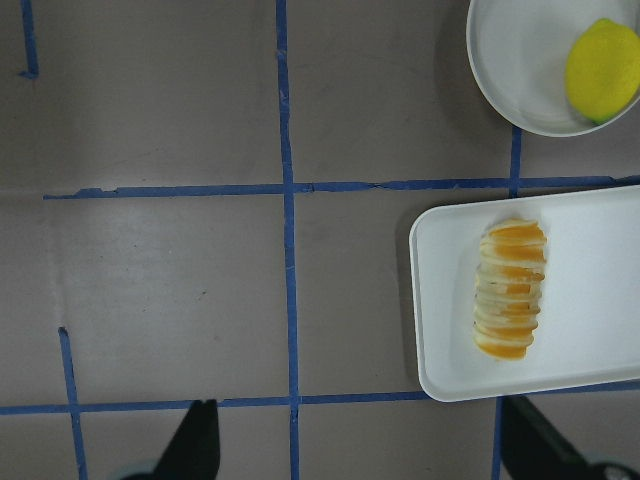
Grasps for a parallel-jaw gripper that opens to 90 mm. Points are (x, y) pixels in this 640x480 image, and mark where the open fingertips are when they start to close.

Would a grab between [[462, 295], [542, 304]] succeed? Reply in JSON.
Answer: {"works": true}

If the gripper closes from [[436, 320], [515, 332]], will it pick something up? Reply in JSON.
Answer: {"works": false, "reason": "finger_hits_object"}

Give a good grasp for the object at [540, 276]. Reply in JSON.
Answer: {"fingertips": [[465, 286], [542, 286]]}

